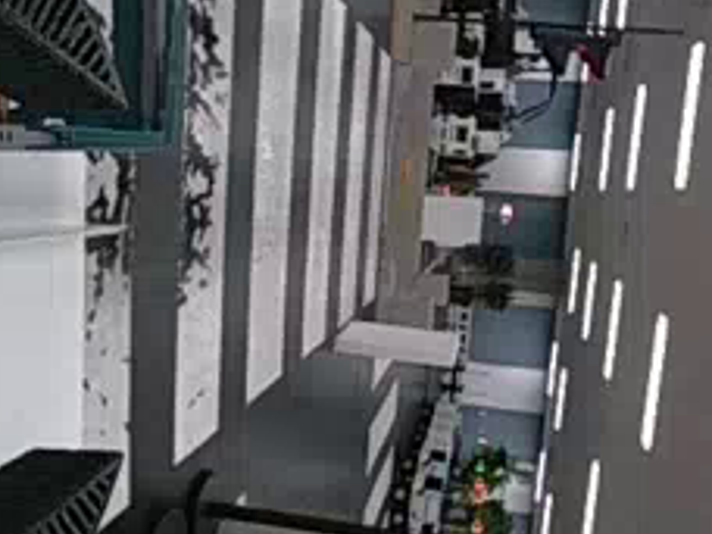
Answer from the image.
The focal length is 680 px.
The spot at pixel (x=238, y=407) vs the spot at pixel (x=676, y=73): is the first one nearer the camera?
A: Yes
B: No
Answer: A
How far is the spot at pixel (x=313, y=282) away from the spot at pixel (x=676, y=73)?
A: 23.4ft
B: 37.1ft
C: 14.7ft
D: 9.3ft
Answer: C
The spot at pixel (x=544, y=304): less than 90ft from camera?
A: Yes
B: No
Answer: A
